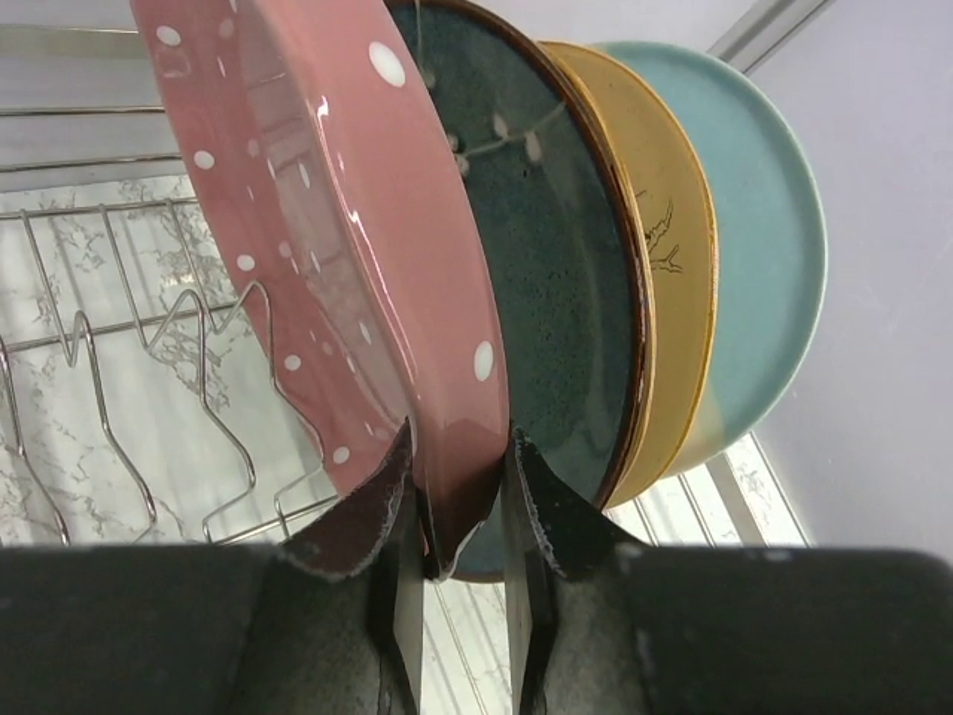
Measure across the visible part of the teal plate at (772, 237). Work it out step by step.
True span ≈ 15.4 cm
Edge pixels: (697, 53), (759, 418)
Span in the image = √((759 - 697)² + (418 - 53)²) = 370 px
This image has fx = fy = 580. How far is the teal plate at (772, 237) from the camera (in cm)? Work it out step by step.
Distance from the camera = focal length × true span / span in the image = 580 × 15.4 / 370 = 24.1 cm
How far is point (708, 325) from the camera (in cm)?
18.7
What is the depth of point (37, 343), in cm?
26.7
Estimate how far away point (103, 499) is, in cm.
25.9
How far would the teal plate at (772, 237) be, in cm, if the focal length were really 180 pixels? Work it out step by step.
Distance from the camera = focal length × true span / span in the image = 180 × 15.4 / 370 = 7.5 cm
